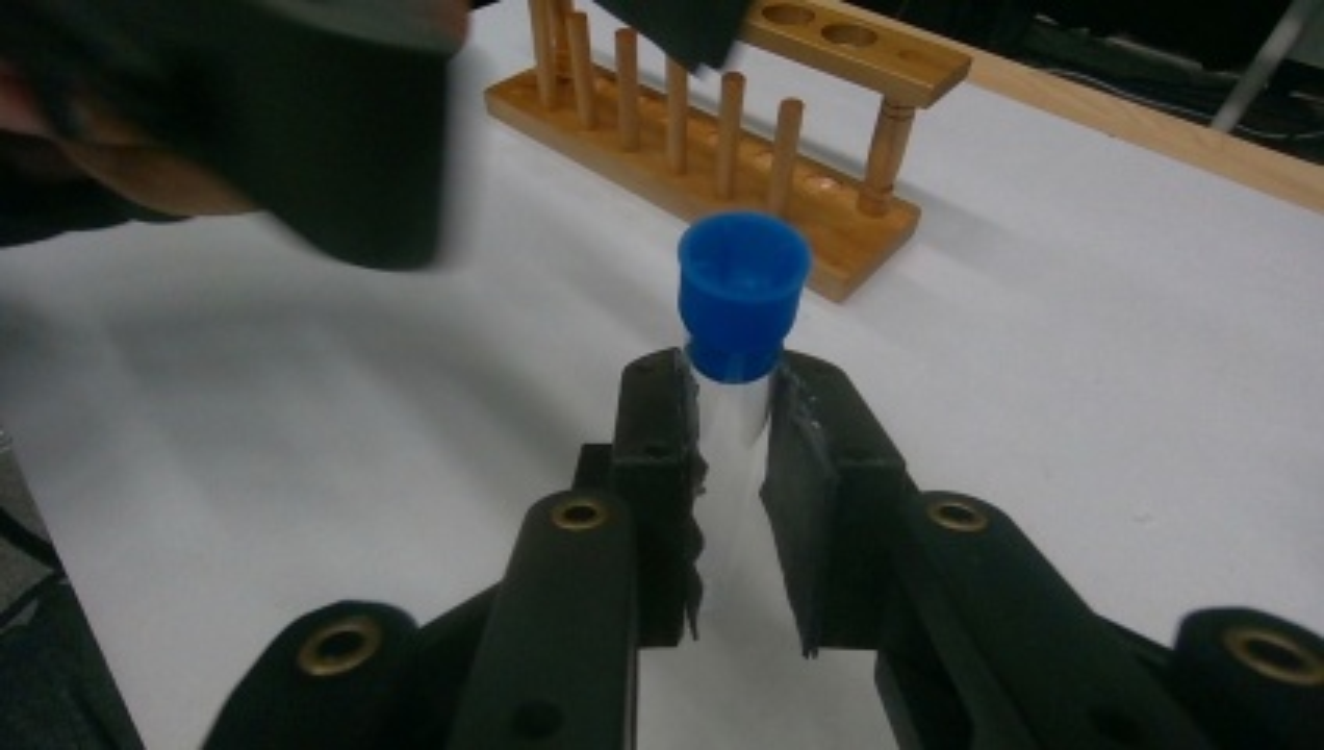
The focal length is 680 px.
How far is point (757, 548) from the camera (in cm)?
21.8
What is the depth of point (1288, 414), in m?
0.255
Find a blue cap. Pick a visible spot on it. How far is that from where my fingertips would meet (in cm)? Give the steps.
Where the fingertips would meet: pixel (714, 413), depth ≈ 11.2 cm
Blue cap: pixel (744, 292), depth ≈ 7.1 cm
Ahead = object depth - fingertip depth = 7.1 - 11.2 = -4.1 cm
Right of the fingertips ≈ 0.0 cm
Down from the fingertips ≈ -1.5 cm
Straight-line distance = √(ahead² + right² + down²) = √((-4.1)² + 0.0² + (-1.5)²) = 4.4 cm
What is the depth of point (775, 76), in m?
0.430
